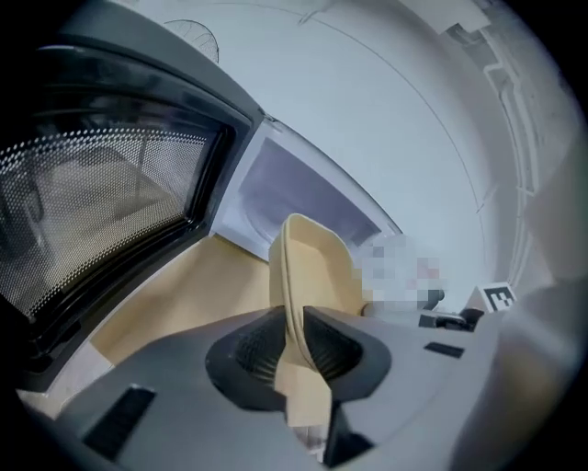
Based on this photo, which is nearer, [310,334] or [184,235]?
[310,334]

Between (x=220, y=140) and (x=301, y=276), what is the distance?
0.680 feet

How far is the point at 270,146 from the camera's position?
0.210 m

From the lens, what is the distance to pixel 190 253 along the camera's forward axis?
22.2 centimetres

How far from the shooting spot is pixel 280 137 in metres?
0.198

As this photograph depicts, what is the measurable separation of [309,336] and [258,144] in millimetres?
266

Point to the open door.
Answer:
(100, 212)

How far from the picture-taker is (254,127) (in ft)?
0.546

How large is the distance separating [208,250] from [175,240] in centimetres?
9.1

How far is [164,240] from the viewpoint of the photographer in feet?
0.483

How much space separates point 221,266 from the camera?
0.252 meters

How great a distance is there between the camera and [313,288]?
17.2 cm

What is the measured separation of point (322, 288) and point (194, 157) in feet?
0.761

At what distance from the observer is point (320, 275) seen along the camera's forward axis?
0.624ft

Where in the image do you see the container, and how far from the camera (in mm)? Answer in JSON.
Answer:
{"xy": [312, 275], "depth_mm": 184}

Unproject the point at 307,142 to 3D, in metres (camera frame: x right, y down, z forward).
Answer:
(0.022, -0.155, 0.201)

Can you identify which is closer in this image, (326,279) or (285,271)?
(285,271)

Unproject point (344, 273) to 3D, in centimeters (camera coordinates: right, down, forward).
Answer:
(7.4, 5.4, 19.1)

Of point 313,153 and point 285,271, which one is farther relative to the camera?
point 313,153
